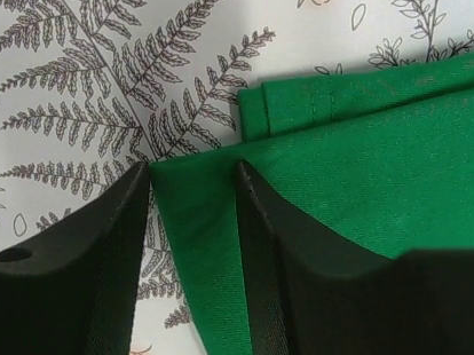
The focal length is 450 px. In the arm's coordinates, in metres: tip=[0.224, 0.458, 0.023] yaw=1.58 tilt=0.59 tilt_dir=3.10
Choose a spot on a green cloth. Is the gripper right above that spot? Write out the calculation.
Green cloth: pixel (437, 154)
Where the gripper would land: (190, 170)
Offset right in the picture ≈ 0.077 m
Offset up in the picture ≈ 0.008 m
Picture right, in the arm's axes = (cos(yaw), sin(yaw)) = (cos(1.58), sin(1.58)) = (-0.009, 1.000)
Picture up, in the arm's axes = (-sin(yaw), cos(yaw)) = (-1.000, -0.009)
Move = offset right × picture right + offset up × picture up = 0.077 × (-0.009, 1.000) + 0.008 × (-1.000, -0.009) = (-0.009, 0.077) m
New position = tip + move = (0.224, 0.458) + (-0.009, 0.077) = (0.215, 0.535) m
Length of the move = √((-0.009)² + 0.077²) = 0.078 m
Lined up (within 0.02 m)? 0.078 ≥ 0.02, so no
